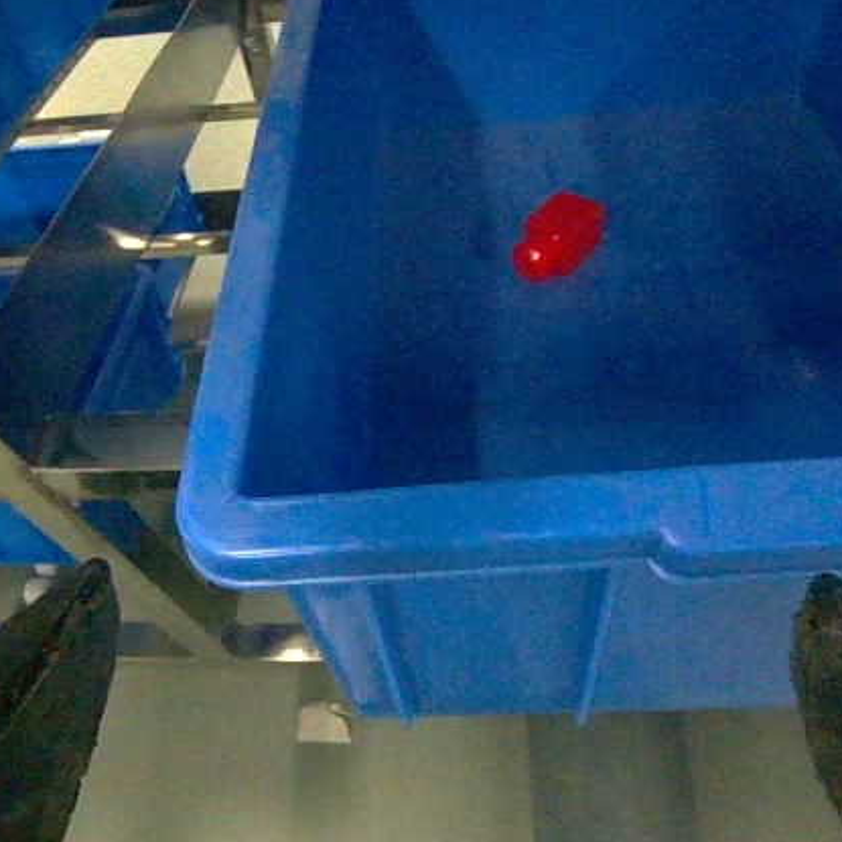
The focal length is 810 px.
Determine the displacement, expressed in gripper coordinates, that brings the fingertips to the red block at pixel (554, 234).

0.094 meters to the right, then 0.087 meters down, then 0.404 meters forward

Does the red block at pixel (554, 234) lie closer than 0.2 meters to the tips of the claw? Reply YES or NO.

NO

